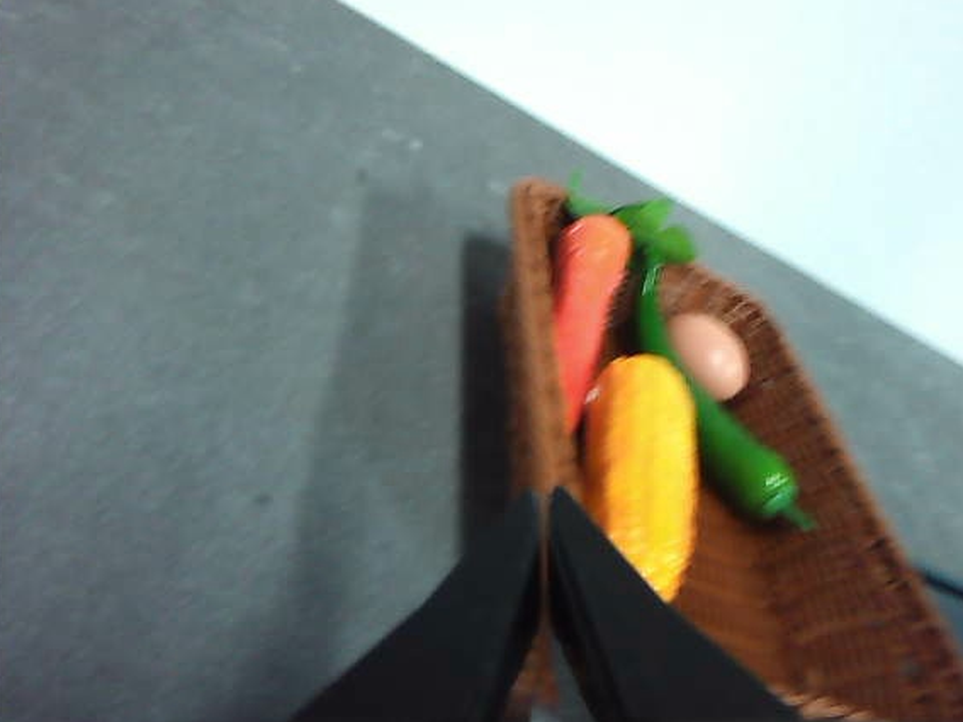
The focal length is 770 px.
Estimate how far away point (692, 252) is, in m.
0.474
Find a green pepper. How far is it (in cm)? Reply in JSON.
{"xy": [736, 451], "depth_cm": 38.8}
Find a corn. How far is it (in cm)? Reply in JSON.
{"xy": [641, 466], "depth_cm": 30.0}
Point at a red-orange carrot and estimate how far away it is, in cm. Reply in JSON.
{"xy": [586, 306], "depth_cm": 38.8}
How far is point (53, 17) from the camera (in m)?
0.412
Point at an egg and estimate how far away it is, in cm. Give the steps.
Pixel: (710, 354)
Edge pixels: (683, 312), (741, 390)
Size in pixels = sqrt((741 - 683)**2 + (390 - 312)**2) = 97 px
Real size ~ 5.7 cm
Depth = focal length * real size / size in pixels = 770 * 5.7 / 97 = 45.2 cm
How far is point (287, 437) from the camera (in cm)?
28.8
